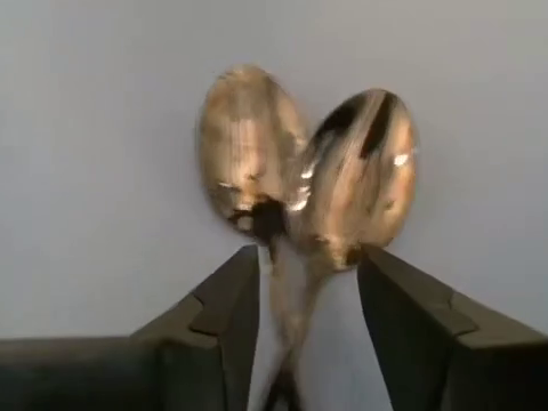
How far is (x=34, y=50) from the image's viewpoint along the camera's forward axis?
7.36 inches

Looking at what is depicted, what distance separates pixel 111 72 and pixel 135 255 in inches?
3.85

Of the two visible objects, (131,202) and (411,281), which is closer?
(411,281)

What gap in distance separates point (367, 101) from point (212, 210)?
6.9cm

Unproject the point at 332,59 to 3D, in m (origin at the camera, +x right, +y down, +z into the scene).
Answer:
(0.029, -0.072, 0.185)

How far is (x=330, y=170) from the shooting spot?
126 millimetres

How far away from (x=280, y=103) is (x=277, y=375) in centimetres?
9.3

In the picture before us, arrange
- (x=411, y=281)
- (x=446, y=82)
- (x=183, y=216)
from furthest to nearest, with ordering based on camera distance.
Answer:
(x=446, y=82) → (x=183, y=216) → (x=411, y=281)

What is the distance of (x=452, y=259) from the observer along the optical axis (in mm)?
138

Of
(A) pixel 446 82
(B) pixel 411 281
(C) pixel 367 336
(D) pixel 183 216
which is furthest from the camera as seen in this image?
(A) pixel 446 82

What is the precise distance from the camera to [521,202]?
14.9 centimetres

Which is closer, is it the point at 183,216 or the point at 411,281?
the point at 411,281

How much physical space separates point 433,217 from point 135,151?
12.5 cm

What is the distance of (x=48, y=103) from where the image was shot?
171 mm

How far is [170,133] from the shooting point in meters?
0.163

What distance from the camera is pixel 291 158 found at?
0.134 metres

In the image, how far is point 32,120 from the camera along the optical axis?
16.6 cm

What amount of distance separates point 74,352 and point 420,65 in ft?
0.631

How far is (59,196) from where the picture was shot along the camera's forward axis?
14.8 cm

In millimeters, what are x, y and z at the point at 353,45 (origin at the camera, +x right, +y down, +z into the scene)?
(40, -81, 189)

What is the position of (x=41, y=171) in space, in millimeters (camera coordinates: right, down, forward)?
(-97, -14, 154)

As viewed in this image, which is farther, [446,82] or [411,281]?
[446,82]
